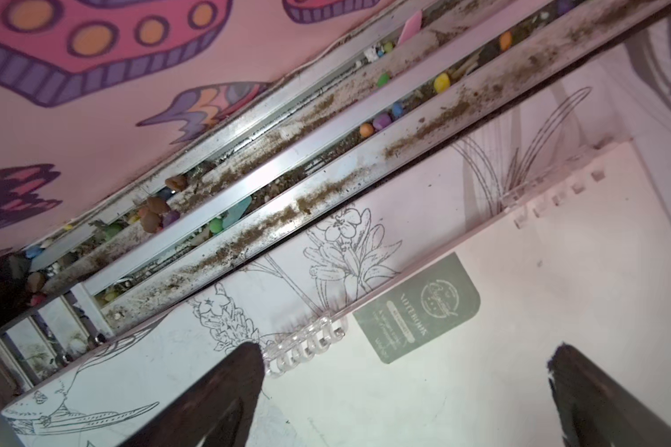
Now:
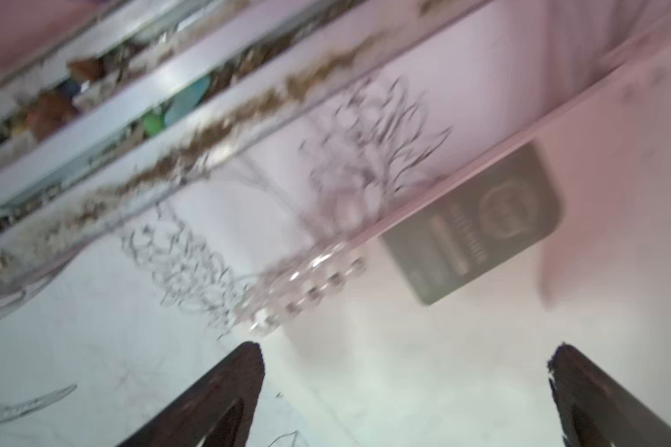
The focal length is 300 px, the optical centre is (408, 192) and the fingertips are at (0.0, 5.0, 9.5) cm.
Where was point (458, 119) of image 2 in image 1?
[405, 236]
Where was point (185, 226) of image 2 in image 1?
[231, 300]
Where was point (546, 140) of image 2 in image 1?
[463, 253]
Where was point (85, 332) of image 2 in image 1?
[167, 366]
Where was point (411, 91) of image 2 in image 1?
[374, 217]
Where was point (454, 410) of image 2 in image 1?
[411, 445]
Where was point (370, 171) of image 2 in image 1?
[348, 268]
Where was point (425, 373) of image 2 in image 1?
[387, 415]
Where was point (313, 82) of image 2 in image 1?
[316, 201]
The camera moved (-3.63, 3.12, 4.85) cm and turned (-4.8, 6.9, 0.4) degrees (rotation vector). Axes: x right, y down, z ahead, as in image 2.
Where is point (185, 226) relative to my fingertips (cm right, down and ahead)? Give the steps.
Match in image 1: (231, 300)
Lens distortion: small, but non-square pixels can throw off triangulation
Depth ≈ 10.6 cm
Right of the camera = (x - centre x) * depth / focal length = (185 - 408) * 10.6 / 300 = -7.9 cm
Down from the camera = (y - centre y) * depth / focal length = (226 - 192) * 10.6 / 300 = 1.2 cm
From the fingertips = (right, down, depth) - fingertips = (-7.9, 1.2, 10.6) - (0.0, 5.0, 9.5) = (-7.9, -3.8, 1.1) cm
Between the fingers? no
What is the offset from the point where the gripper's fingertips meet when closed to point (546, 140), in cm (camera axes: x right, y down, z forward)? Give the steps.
Match in image 1: (463, 253)
Lens distortion: small
Corrected for the turn = (463, 253) rotated by (4.8, -6.9, -0.4) degrees = (426, 226)
Parallax in x = 426 - 546 = -120 px
Pixels from centre = 426 - 408 = 18 px
Depth = (focal length * move right - pixels from centre * move ahead) / parallax = (300 * (-3.63) - 18 * 4.85) / (-120) = (-1089 - 87.3) / (-120) = -1176.3 / (-120) = 9.8 cm
Right of the camera = (x - centre x) * depth / focal length = (546 - 408) * 9.8 / 300 = 4.5 cm
Down from the camera = (y - centre y) * depth / focal length = (140 - 192) * 9.8 / 300 = -1.7 cm
From the fingertips = (right, down, depth) - fingertips = (4.5, -1.7, 9.8) - (0.0, 5.0, 9.5) = (4.5, -6.7, 0.3) cm
Between the fingers? no
